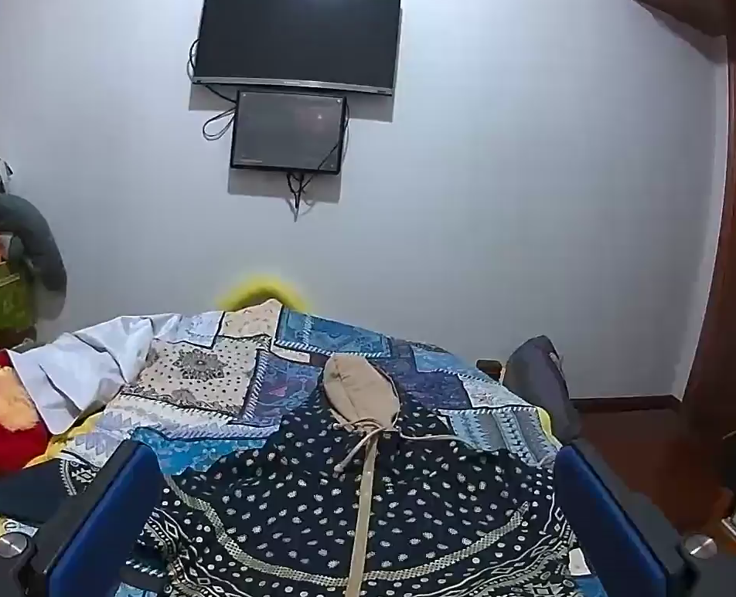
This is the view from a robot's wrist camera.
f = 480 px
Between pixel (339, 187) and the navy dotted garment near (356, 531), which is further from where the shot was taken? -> Pixel (339, 187)
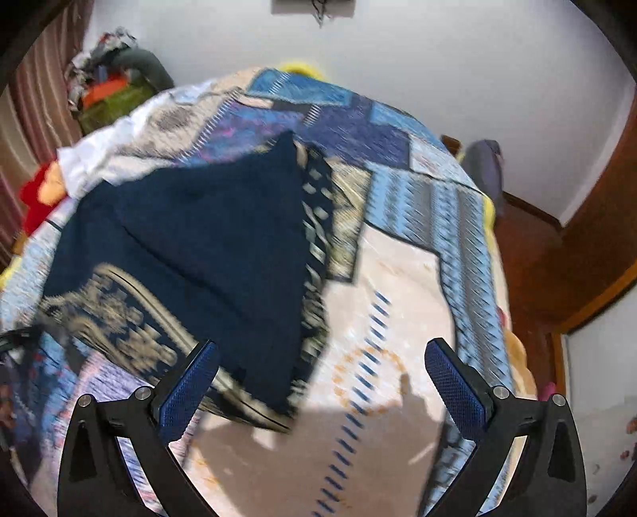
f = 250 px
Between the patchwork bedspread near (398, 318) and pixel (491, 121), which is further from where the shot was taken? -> Pixel (491, 121)
